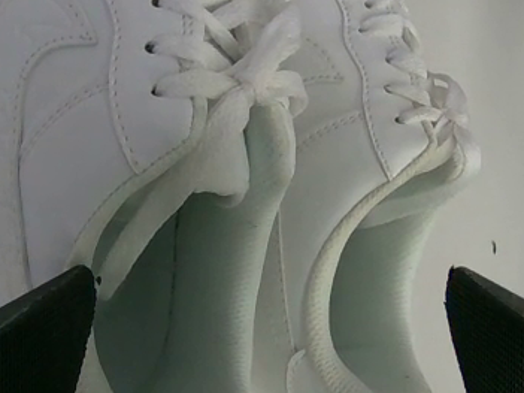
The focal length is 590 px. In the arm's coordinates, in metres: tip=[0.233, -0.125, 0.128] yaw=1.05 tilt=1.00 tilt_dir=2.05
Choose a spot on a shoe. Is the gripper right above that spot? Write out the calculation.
Shoe: pixel (124, 102)
Going straight down, the gripper lands at: (86, 240)
Offset right in the picture: about -0.030 m (measured in the arm's xy plane; from this camera angle, the point appears right of the landing spot)
Offset up in the picture: about 0.045 m
Picture right, in the arm's axes = (cos(yaw), sin(yaw)) = (cos(1.05), sin(1.05)) = (0.498, 0.867)
Picture up, in the arm's axes = (-sin(yaw), cos(yaw)) = (-0.867, 0.498)
Move = offset right * picture right + offset up * picture up = -0.030 * (0.498, 0.867) + 0.045 * (-0.867, 0.498) = (-0.054, -0.004) m
Target = tip + move = (0.233, -0.125) + (-0.054, -0.004) = (0.179, -0.129) m
Length of the move = sqrt((-0.054)^2 + (-0.004)^2) = 0.054 m
Lined up (within 0.02 m)? 0.054 >= 0.02, so no
